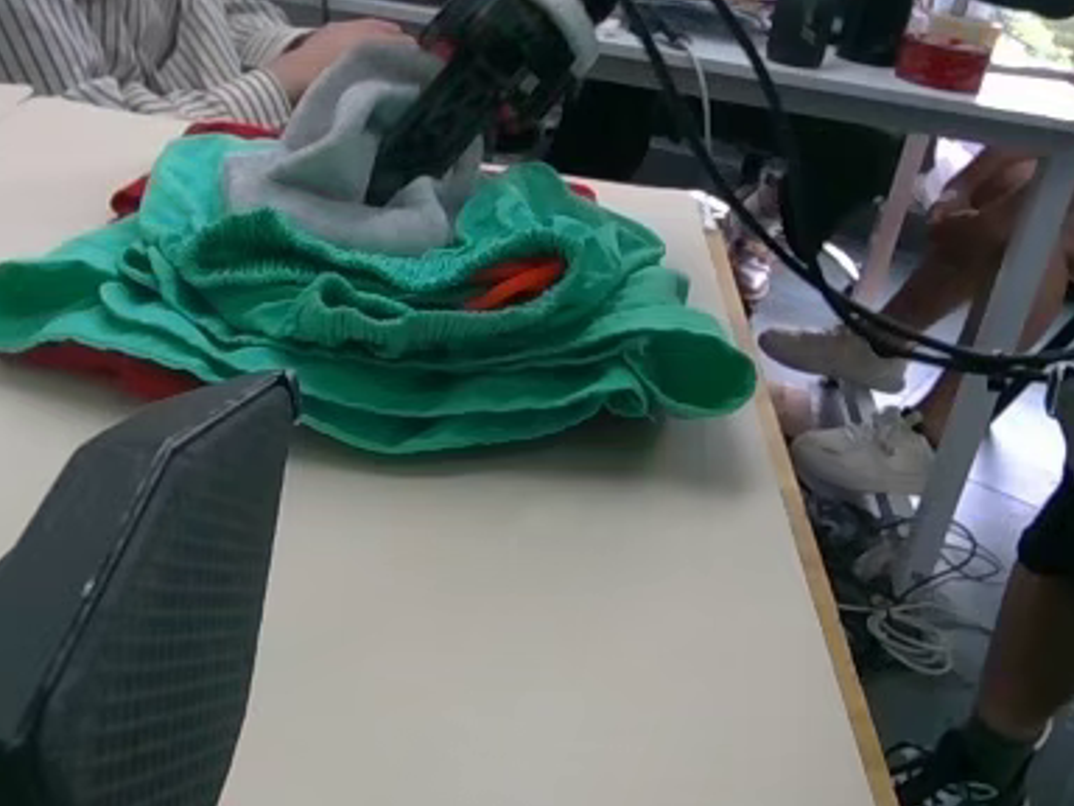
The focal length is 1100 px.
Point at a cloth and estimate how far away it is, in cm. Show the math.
Pixel: (202, 292)
Edges: (2, 266), (723, 333)
Size in the image = √((723 - 2)² + (333 - 266)²) = 724 px
Real size ≈ 25.1 cm
Depth = focal length × real size / size in the image = 1100 × 25.1 / 724 = 38.1 cm
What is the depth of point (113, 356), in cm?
36.8
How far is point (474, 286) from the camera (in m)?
0.39
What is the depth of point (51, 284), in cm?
38.5
